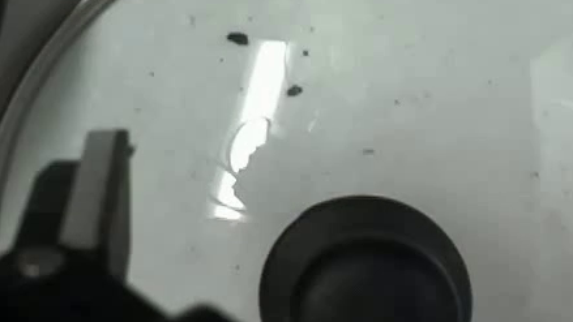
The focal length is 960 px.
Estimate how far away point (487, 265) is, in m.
0.302
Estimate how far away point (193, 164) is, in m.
0.312
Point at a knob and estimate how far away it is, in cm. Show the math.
Position in the image: (370, 296)
Edges: (260, 302), (466, 276)
Size in the image = sqrt((466 - 260)**2 + (302 - 276)**2) = 208 px
True size ~ 5.6 cm
Depth = focal length * true size / size in the image = 960 * 5.6 / 208 = 25.8 cm
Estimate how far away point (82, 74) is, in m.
0.315
